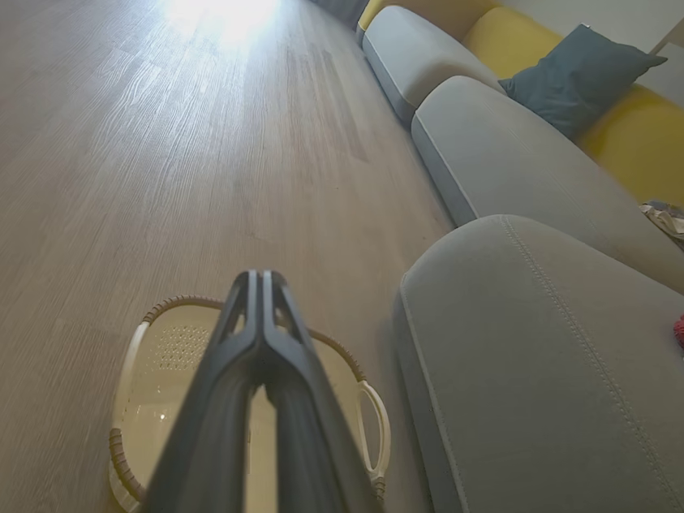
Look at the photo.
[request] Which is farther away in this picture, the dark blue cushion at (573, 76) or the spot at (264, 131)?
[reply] the dark blue cushion at (573, 76)
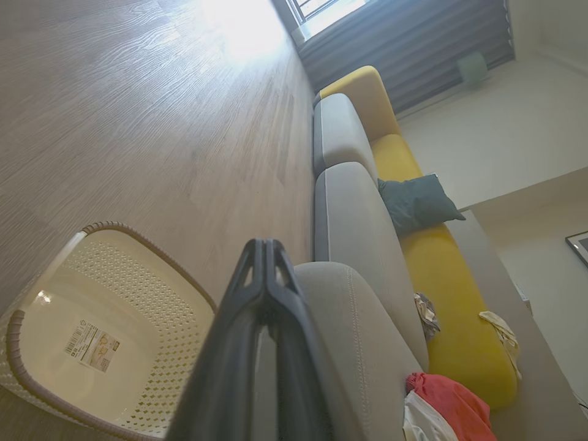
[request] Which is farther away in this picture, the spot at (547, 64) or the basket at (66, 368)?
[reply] the spot at (547, 64)
